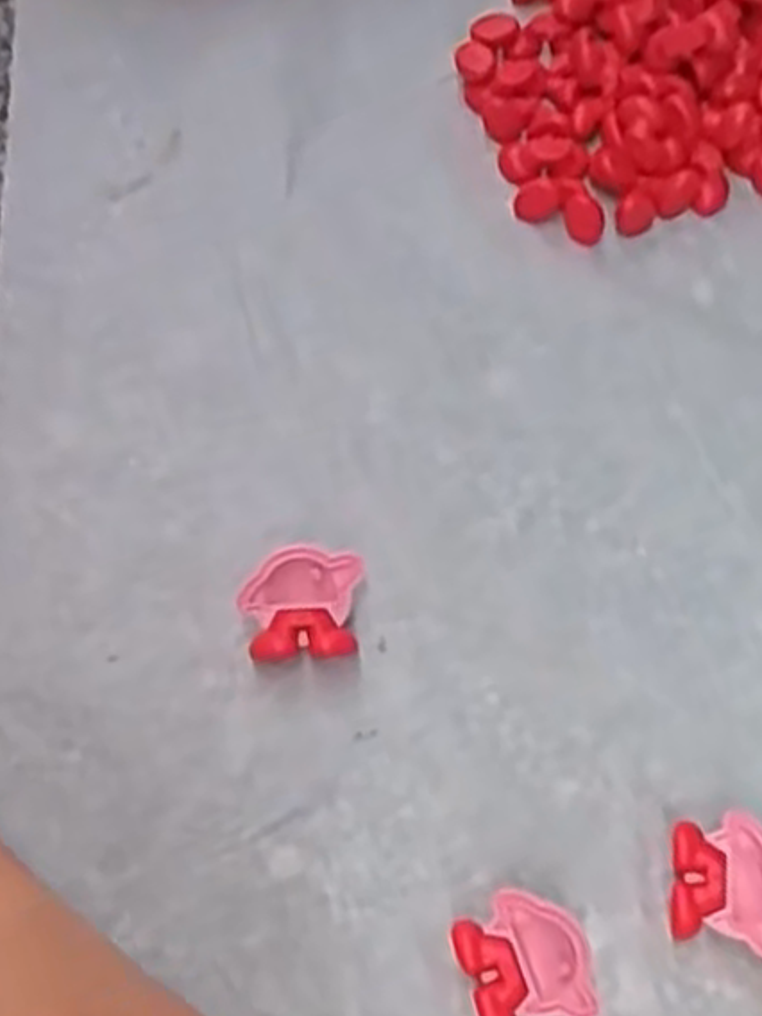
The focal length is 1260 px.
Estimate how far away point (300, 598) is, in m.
0.37
